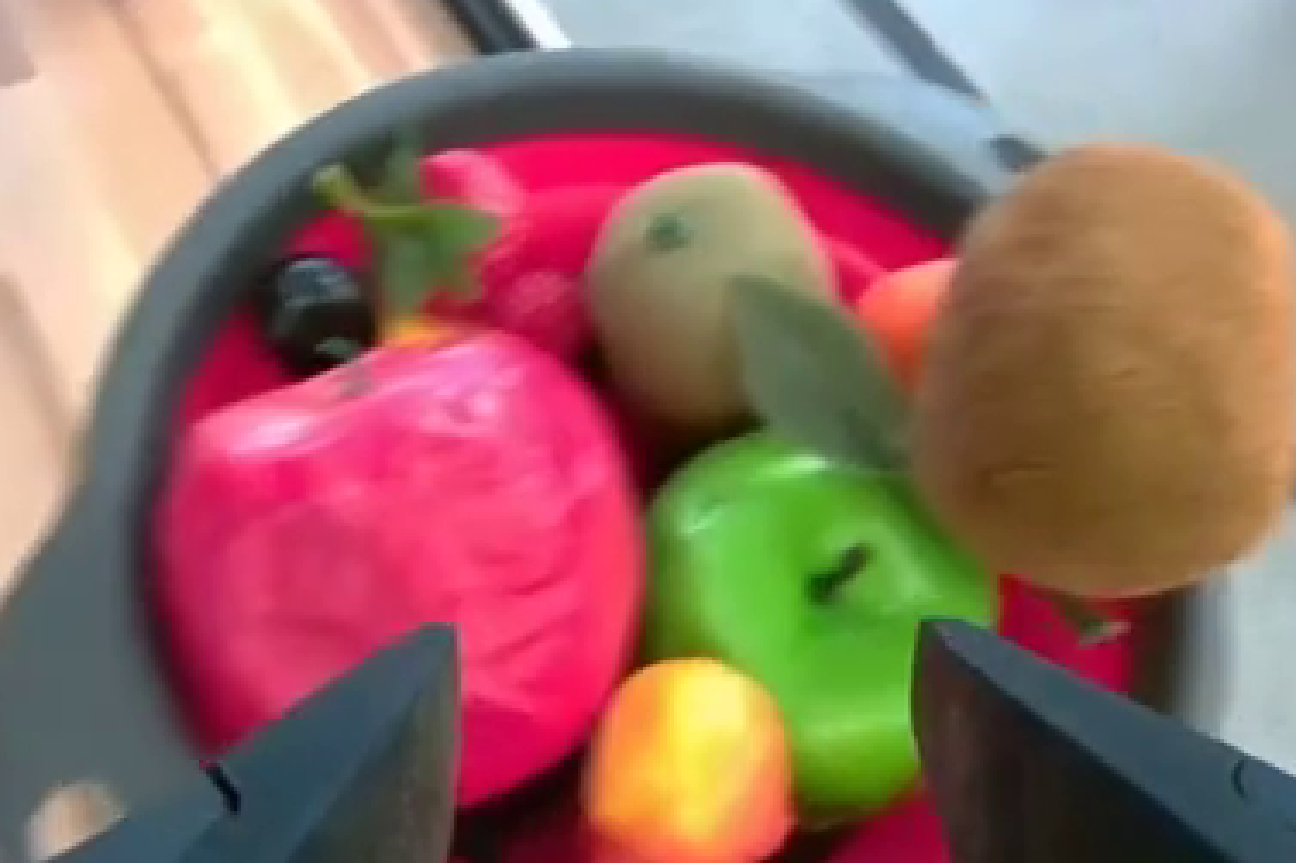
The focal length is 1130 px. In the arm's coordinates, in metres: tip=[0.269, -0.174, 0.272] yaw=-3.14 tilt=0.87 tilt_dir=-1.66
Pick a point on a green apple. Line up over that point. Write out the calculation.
Green apple: pixel (813, 586)
Where the gripper would land: (629, 841)
Error right in the picture: about 0.033 m
Error up in the picture: about 0.046 m
Picture right, in the arm's axes = (cos(yaw), sin(yaw)) = (cos(-3.14), sin(-3.14)) = (-1.000, -0.002)
Picture up, in the arm's axes = (-sin(yaw), cos(yaw)) = (0.002, -1.000)
Move = error right * picture right + error up * picture up = 0.033 * (-1.000, -0.002) + 0.046 * (0.002, -1.000) = (-0.033, -0.046) m
Goal = tip + move = (0.269, -0.174) + (-0.033, -0.046) = (0.236, -0.220) m
Distance to move = sqrt((-0.033)^2 + (-0.046)^2) = 0.057 m
Already lined up (within 0.02 m)? 0.057 >= 0.02, so no
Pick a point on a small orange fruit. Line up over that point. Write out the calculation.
Small orange fruit: pixel (682, 782)
Where the gripper would land: (629, 841)
Error right in the picture: about 0.007 m
Error up in the picture: about 0.008 m
Picture right, in the arm's axes = (cos(yaw), sin(yaw)) = (cos(-3.14), sin(-3.14)) = (-1.000, -0.002)
Picture up, in the arm's axes = (-sin(yaw), cos(yaw)) = (0.002, -1.000)
Move = error right * picture right + error up * picture up = 0.007 * (-1.000, -0.002) + 0.008 * (0.002, -1.000) = (-0.007, -0.008) m
Goal = tip + move = (0.269, -0.174) + (-0.007, -0.008) = (0.262, -0.182) m
Distance to move = sqrt((-0.007)^2 + (-0.008)^2) = 0.011 m
Already lined up (within 0.02 m)? 0.011 < 0.02, so yes
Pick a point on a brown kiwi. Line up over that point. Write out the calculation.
Brown kiwi: pixel (1112, 369)
Where the gripper would land: (629, 841)
Error right in the picture: about 0.066 m
Error up in the picture: about 0.060 m
Picture right, in the arm's axes = (cos(yaw), sin(yaw)) = (cos(-3.14), sin(-3.14)) = (-1.000, -0.002)
Picture up, in the arm's axes = (-sin(yaw), cos(yaw)) = (0.002, -1.000)
Move = error right * picture right + error up * picture up = 0.066 * (-1.000, -0.002) + 0.060 * (0.002, -1.000) = (-0.066, -0.060) m
Goal = tip + move = (0.269, -0.174) + (-0.066, -0.060) = (0.203, -0.234) m
Distance to move = sqrt((-0.066)^2 + (-0.060)^2) = 0.089 m
Already lined up (within 0.02 m)? 0.089 >= 0.02, so no
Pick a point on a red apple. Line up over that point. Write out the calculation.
Red apple: pixel (400, 551)
Where the gripper would land: (629, 841)
Error right in the picture: about -0.036 m
Error up in the picture: about 0.031 m
Picture right, in the arm's axes = (cos(yaw), sin(yaw)) = (cos(-3.14), sin(-3.14)) = (-1.000, -0.002)
Picture up, in the arm's axes = (-sin(yaw), cos(yaw)) = (0.002, -1.000)
Move = error right * picture right + error up * picture up = -0.036 * (-1.000, -0.002) + 0.031 * (0.002, -1.000) = (0.036, -0.031) m
Goal = tip + move = (0.269, -0.174) + (0.036, -0.031) = (0.305, -0.205) m
Distance to move = sqrt(0.036^2 + (-0.031)^2) = 0.048 m
Already lined up (within 0.02 m)? 0.048 >= 0.02, so no
